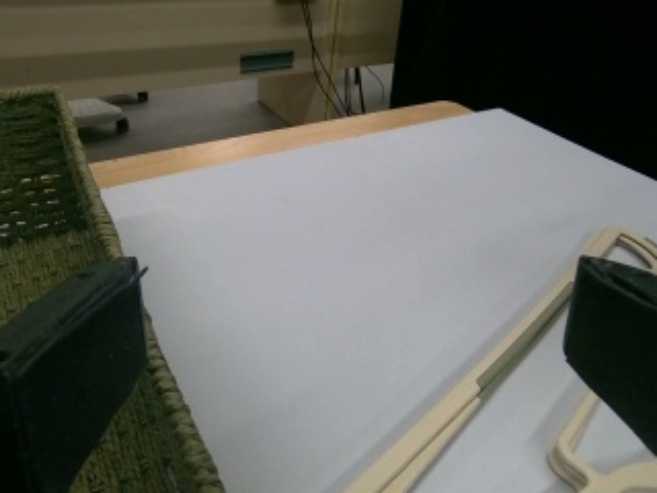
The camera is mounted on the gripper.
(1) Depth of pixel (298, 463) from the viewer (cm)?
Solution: The depth is 24.2 centimeters.
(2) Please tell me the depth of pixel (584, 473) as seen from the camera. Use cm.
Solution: I'd say 25.5 centimeters.
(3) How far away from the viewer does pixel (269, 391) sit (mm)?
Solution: Maybe 275 millimeters.
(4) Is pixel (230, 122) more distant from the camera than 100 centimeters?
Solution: yes
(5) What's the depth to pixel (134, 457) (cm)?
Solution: It's roughly 23.0 centimeters from the lens.
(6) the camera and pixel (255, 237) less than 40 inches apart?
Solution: yes
